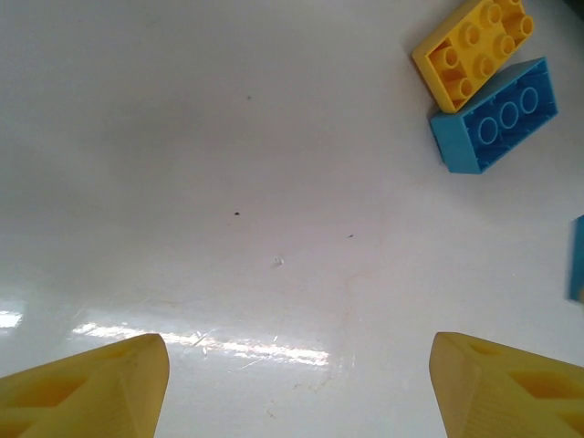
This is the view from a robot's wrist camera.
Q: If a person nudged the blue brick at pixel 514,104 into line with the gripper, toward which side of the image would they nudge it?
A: left
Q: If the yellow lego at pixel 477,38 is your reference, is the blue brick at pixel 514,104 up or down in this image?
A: down
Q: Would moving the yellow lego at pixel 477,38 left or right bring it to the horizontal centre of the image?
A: left
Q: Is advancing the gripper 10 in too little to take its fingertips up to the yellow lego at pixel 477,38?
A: No.
